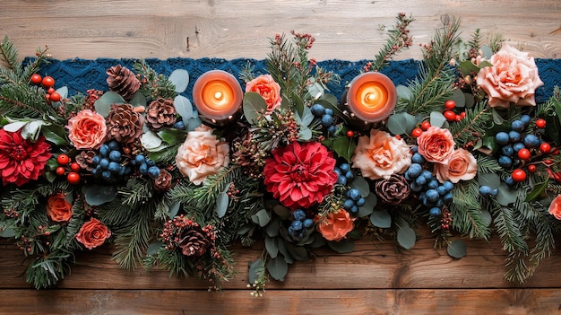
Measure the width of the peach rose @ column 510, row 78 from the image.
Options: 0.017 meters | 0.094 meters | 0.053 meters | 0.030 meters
0.094 meters
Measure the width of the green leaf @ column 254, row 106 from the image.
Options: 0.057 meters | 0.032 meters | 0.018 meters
0.032 meters
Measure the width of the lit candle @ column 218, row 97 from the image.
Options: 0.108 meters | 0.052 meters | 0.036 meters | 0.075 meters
0.075 meters
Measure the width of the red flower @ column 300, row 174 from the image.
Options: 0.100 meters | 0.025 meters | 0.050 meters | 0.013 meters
0.100 meters
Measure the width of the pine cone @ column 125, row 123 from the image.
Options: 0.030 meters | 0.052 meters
0.052 meters
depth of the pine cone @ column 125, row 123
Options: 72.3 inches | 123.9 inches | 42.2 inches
42.2 inches
